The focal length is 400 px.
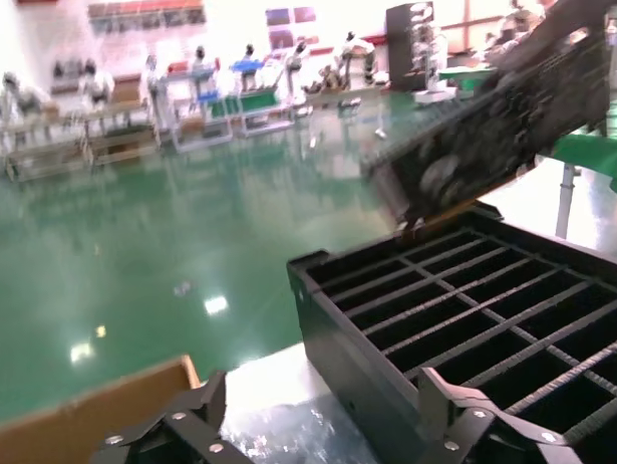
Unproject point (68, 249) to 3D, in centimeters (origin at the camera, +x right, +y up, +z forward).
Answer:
(-193.2, -14.2, 315.7)

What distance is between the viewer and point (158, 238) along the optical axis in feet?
10.236

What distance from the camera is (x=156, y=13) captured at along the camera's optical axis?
6.103 meters

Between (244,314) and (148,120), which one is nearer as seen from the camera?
(244,314)

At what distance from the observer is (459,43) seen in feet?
22.385

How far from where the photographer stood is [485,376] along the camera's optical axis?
0.360 meters

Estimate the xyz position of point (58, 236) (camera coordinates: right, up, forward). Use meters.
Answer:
(-2.204, -0.040, 3.455)

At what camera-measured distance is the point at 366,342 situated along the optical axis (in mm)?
389

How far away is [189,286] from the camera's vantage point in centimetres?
233.8

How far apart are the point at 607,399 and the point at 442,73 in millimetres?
6320

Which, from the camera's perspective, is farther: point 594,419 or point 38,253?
point 38,253

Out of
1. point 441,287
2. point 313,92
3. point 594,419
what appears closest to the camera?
point 594,419

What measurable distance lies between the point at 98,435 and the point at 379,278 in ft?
1.182

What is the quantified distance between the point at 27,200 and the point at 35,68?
238.6 cm

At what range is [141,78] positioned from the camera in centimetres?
630.5

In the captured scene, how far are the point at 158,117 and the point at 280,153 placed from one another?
2.439m

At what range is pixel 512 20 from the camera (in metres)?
5.213

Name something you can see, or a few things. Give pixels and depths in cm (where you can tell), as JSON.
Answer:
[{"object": "slotted container", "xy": [474, 311], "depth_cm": 44.1}, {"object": "card", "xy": [484, 130]}, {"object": "bag", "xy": [293, 432], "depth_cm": 48.5}]
